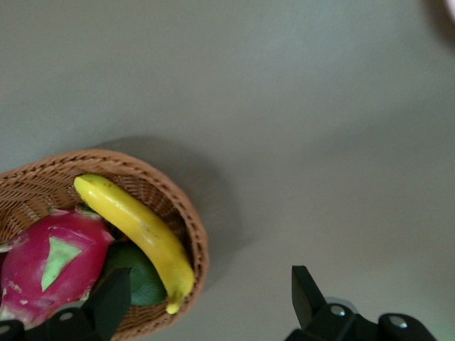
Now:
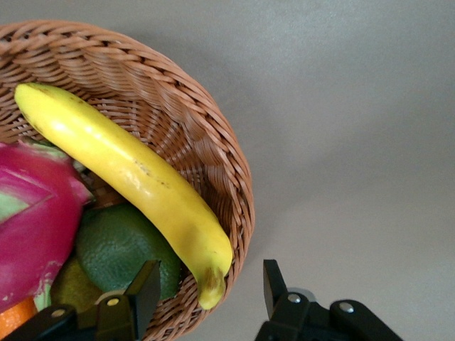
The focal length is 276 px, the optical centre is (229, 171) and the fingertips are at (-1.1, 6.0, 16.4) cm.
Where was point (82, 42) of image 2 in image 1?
[113, 163]
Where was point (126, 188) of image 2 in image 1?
[135, 238]
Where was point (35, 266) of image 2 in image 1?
[83, 282]
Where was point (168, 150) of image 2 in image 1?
[162, 209]
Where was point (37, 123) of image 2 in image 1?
[85, 199]
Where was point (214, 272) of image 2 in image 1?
[177, 293]
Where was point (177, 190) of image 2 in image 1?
[164, 240]
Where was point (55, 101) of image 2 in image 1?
[96, 188]
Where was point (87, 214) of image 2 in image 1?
[111, 249]
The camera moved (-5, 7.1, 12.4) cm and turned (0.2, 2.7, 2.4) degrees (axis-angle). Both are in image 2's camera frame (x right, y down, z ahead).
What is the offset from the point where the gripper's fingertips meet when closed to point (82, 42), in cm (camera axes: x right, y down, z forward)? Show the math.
Same point in image 1: (113, 163)
Lens distortion: small
With the camera's turn undone = (113, 163) rotated by (-0.2, -2.7, -2.4) degrees = (97, 169)
Disparity in y = 169 - 42 = 127 px
Pixels from centre = 169 - 171 = -2 px
Depth = (focal length · move down - pixels from centre · move ahead) / disparity = (276 · 7.1 - (-2) · 12.4) / 127 = (1959.6 - (-24.8)) / 127 = 1984.4 / 127 = 15.6 cm
Right of the camera = (x - centre x) · depth / focal length = (82 - 229) · 15.6 / 276 = -8.3 cm
Down from the camera = (y - centre y) · depth / focal length = (42 - 171) · 15.6 / 276 = -7.3 cm
Offset = (right, down, depth) - fingertips = (-8.3, -7.3, 15.6) - (-1.1, 6.0, 16.4) = (-7.2, -13.3, -0.8) cm
Between the fingers? no
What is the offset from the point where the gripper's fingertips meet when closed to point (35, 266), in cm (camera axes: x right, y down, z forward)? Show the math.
Same point in image 1: (83, 282)
Lens distortion: small
With the camera's turn undone = (83, 282) rotated by (-0.2, -2.7, -2.4) degrees = (71, 293)
Disparity in x = 71 - 35 = 36 px
Pixels from centre = 71 - 229 = -158 px
Depth = (focal length · move right - pixels from centre · move ahead) / disparity = (276 · (-5) - (-158) · 12.4) / 36 = (-1380 - (-1959.2)) / 36 = 579.2 / 36 = 16.1 cm
Right of the camera = (x - centre x) · depth / focal length = (35 - 229) · 16.1 / 276 = -11.3 cm
Down from the camera = (y - centre y) · depth / focal length = (266 - 171) · 16.1 / 276 = 5.5 cm
Offset = (right, down, depth) - fingertips = (-11.3, 5.5, 16.1) - (-1.1, 6.0, 16.4) = (-10.2, -0.5, -0.3) cm
Between the fingers? no
